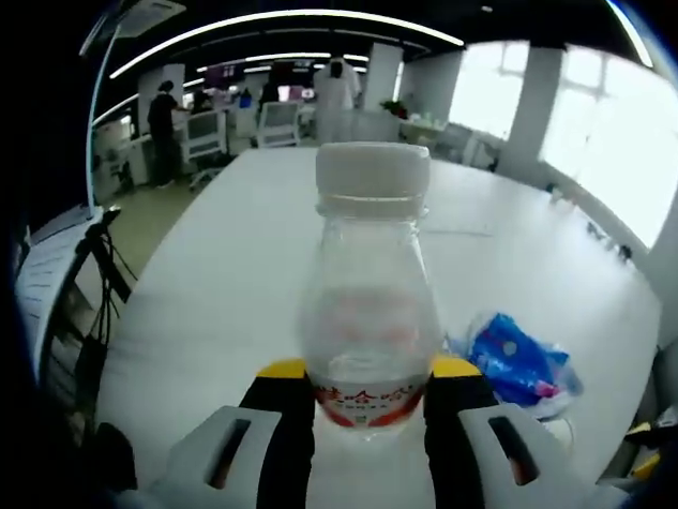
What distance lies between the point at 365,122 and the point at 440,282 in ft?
3.672

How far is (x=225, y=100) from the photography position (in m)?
2.402

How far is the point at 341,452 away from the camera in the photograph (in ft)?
0.469

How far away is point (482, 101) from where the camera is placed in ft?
8.210

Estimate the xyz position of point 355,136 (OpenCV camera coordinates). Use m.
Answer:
(0.077, -0.658, 1.149)

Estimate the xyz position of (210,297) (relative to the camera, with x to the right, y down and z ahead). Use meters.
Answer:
(-0.174, 0.055, 0.267)

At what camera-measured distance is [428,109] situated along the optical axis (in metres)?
3.997

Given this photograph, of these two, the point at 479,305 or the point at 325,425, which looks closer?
the point at 325,425

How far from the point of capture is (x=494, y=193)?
69.4 cm

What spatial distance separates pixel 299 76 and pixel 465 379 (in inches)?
134.99

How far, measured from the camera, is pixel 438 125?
271.9 centimetres

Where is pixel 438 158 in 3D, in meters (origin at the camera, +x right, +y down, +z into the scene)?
(1.308, -1.314, 2.652)

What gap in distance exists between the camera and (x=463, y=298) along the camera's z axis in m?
0.292

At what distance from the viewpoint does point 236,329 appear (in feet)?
0.775

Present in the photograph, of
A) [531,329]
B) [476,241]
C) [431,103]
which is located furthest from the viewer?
[431,103]

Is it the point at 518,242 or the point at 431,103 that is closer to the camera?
the point at 518,242

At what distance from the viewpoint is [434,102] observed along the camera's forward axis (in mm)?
3794

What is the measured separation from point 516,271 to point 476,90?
408.2 centimetres

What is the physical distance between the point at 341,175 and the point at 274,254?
297 millimetres

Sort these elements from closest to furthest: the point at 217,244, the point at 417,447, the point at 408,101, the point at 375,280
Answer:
1. the point at 375,280
2. the point at 417,447
3. the point at 217,244
4. the point at 408,101

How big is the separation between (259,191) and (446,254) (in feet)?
1.437

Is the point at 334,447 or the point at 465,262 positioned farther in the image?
the point at 465,262

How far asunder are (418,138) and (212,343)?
11.390 feet
